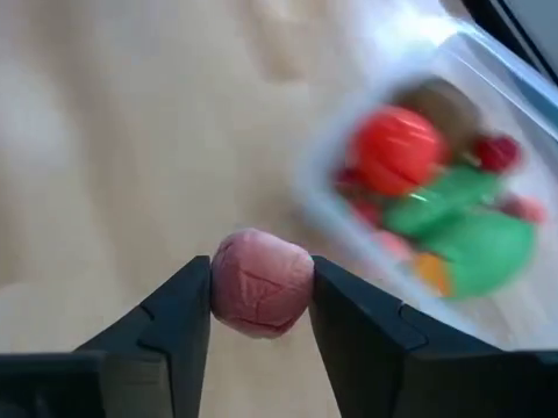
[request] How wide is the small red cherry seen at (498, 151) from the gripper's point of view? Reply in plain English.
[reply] Measured across, the small red cherry seen at (498, 151) comes to 31 mm.
